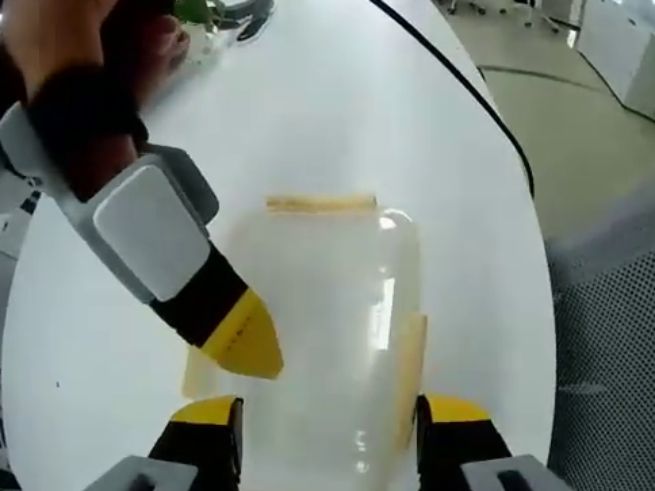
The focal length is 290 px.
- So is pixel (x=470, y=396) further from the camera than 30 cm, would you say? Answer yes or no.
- No.
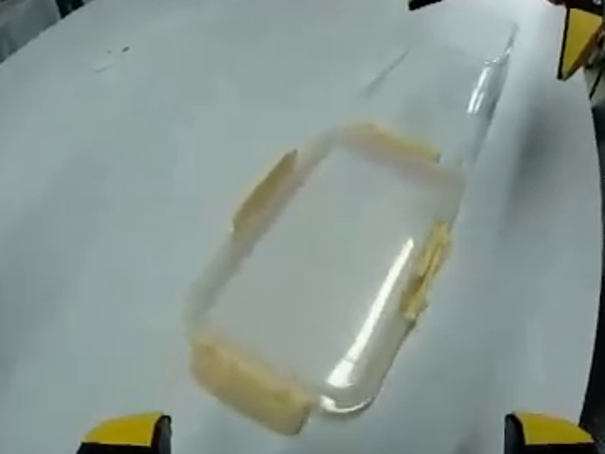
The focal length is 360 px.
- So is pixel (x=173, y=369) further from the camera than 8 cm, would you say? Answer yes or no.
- Yes.
